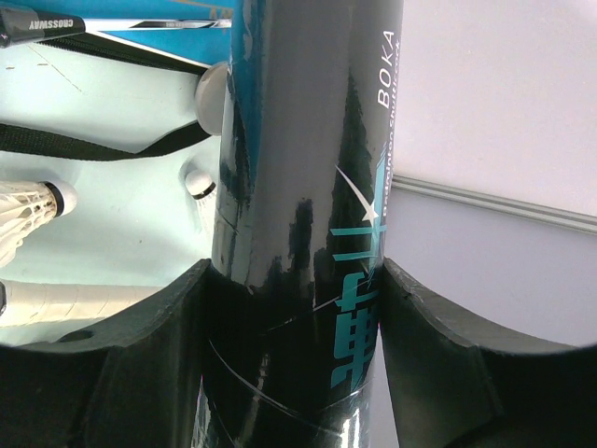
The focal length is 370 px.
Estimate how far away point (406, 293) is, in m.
0.107
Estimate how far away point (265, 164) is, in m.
0.111
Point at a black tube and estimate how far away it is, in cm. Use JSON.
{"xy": [308, 134], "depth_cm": 10.9}
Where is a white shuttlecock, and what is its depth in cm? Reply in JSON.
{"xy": [30, 204], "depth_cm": 22.4}
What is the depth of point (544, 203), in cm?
81.3
